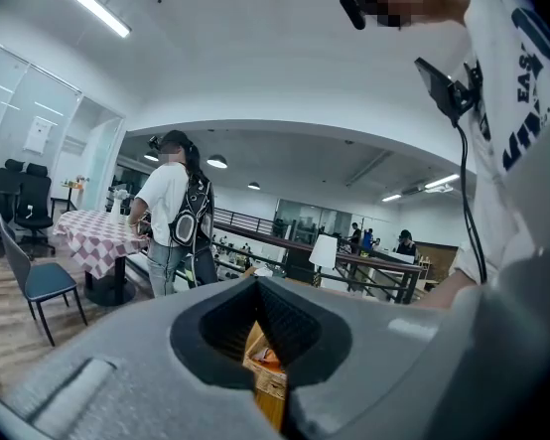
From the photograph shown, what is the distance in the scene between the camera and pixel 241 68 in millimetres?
1453

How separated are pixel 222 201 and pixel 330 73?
657.9cm

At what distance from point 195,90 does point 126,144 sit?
4393mm

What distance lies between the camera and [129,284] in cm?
121.0

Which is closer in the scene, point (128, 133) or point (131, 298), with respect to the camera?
point (131, 298)

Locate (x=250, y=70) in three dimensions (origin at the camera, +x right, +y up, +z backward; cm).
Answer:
(-27.5, 202.8, -143.8)

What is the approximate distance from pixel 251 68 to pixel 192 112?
105.1 cm

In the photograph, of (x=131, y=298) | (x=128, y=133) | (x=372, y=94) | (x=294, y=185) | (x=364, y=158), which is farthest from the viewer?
(x=294, y=185)

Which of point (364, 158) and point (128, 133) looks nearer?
point (128, 133)

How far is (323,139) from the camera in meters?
3.615

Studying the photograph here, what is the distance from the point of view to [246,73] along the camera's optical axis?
1446mm

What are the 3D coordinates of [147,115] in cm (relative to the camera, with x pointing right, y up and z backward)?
(-225.9, 184.3, -172.4)

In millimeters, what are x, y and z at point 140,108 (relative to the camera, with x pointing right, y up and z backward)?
(-2634, 2174, -1777)

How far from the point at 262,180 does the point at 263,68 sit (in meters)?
4.988

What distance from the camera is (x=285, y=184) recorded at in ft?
20.513

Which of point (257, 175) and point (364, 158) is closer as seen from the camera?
point (364, 158)

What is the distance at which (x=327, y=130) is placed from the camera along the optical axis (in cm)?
136.0

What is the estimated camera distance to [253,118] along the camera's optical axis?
4.616ft

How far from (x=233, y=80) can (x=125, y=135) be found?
254.1cm

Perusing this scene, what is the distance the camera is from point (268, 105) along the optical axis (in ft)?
4.569

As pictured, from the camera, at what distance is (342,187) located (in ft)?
19.238

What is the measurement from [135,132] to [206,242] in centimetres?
288.0

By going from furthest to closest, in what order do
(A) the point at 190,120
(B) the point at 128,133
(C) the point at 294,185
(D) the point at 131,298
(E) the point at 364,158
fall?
(C) the point at 294,185
(E) the point at 364,158
(B) the point at 128,133
(A) the point at 190,120
(D) the point at 131,298
